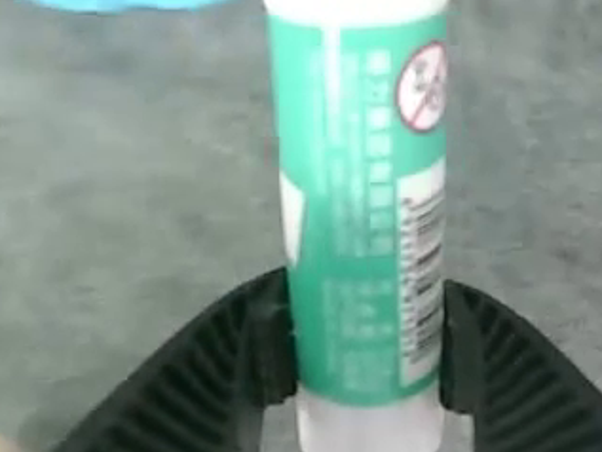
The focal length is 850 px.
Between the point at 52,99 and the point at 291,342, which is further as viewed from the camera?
the point at 52,99

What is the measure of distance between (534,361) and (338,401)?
0.03 metres

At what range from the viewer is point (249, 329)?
119mm

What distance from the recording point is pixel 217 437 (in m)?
0.10

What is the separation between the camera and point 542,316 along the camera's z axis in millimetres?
250

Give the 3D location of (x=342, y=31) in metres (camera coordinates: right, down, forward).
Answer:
(0.005, -0.022, 0.098)

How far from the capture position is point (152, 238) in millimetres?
247

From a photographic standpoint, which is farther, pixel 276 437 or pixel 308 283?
pixel 276 437

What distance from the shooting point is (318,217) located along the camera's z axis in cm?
11.2

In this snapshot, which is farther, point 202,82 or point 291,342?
point 202,82

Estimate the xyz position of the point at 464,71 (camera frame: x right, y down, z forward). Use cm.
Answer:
(4.3, -4.1, 22.0)

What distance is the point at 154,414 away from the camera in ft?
0.34

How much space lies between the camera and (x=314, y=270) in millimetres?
116

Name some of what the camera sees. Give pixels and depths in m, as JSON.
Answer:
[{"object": "green glue stick", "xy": [354, 54], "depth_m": 0.099}]

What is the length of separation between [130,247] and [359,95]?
0.16 meters

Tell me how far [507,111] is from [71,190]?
12.0cm

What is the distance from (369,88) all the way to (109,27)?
139 mm

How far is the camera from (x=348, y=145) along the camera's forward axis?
0.10 metres
